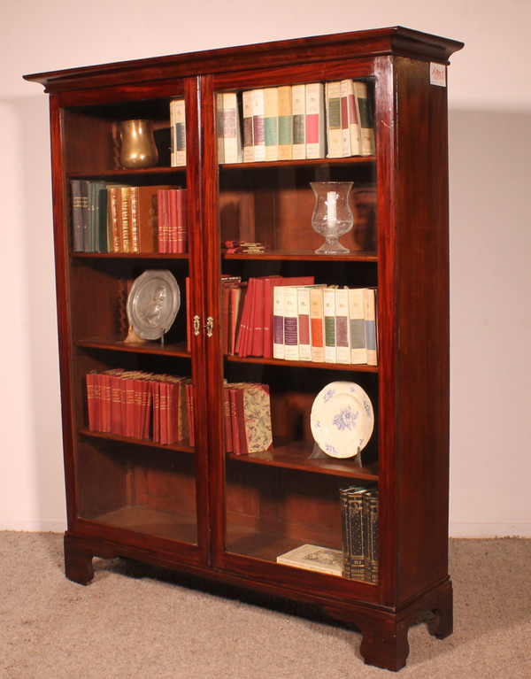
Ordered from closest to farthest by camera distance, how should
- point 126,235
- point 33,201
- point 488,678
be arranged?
point 488,678, point 126,235, point 33,201

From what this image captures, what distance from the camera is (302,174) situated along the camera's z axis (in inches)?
104

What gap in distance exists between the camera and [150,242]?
2.98 m

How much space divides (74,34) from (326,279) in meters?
1.81

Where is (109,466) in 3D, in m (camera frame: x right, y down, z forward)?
(-0.63, 0.51, 3.29)

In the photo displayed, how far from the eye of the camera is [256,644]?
269 cm

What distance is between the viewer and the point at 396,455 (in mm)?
2471

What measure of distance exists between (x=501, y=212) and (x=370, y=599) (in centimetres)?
167

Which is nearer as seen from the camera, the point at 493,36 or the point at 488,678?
the point at 488,678

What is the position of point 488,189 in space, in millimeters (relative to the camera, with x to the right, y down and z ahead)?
(906, -612, 3342)

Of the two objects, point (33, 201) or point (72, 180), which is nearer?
point (72, 180)

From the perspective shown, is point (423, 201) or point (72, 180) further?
point (72, 180)

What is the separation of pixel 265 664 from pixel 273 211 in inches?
57.7

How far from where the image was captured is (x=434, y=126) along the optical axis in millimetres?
2529

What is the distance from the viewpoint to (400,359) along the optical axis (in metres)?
2.45

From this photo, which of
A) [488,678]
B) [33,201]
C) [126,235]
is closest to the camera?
[488,678]

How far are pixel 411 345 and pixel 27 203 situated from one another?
6.71ft

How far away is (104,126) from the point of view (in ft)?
9.93

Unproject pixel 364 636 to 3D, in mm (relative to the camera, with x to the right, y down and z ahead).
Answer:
(310, 931, 2578)

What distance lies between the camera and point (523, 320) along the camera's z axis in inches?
133

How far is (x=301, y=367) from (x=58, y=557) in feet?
4.99

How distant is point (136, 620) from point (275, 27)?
7.82ft

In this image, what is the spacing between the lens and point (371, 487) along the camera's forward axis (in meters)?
2.60
